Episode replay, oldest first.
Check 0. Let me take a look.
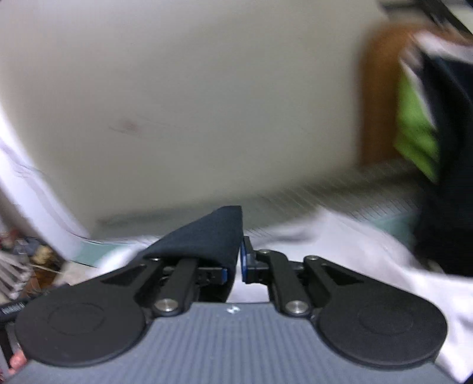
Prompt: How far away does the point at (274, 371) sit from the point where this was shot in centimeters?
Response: 3.4

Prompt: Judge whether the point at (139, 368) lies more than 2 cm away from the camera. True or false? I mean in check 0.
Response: True

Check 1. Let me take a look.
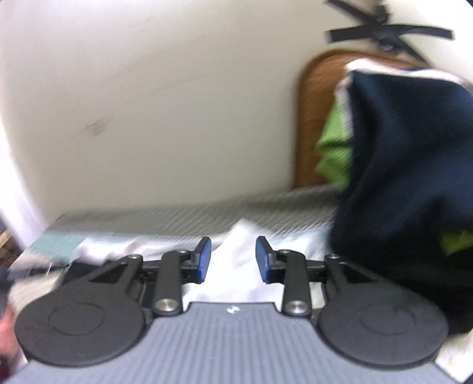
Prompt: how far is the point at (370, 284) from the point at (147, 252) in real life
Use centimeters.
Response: 25.6

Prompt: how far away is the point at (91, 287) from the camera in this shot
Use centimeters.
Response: 6.1

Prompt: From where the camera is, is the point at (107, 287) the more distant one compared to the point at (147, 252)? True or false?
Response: False

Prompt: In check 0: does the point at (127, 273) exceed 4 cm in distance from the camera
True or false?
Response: True

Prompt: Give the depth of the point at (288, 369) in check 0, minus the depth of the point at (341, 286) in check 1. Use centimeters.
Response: -3.3

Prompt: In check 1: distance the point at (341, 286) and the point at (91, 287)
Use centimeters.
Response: 9.0

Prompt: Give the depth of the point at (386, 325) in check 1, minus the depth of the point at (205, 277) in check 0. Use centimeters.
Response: -4.3

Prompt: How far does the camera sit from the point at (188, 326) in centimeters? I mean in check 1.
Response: 5.3

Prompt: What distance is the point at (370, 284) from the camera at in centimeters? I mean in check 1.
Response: 6.5

